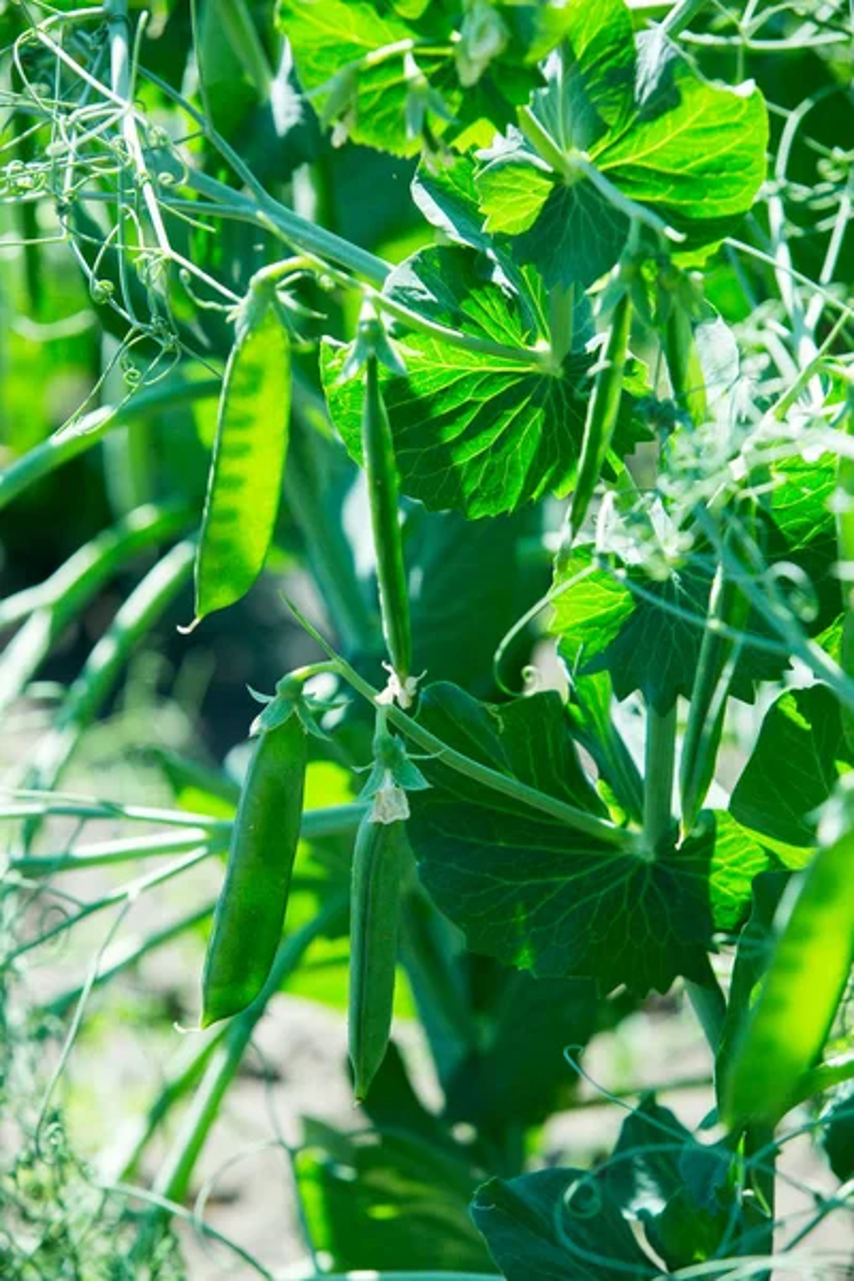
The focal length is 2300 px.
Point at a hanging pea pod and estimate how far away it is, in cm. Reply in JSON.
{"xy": [244, 453], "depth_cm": 48.5}
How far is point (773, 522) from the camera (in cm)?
53.2
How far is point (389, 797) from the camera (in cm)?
48.9
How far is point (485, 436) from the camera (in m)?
0.549
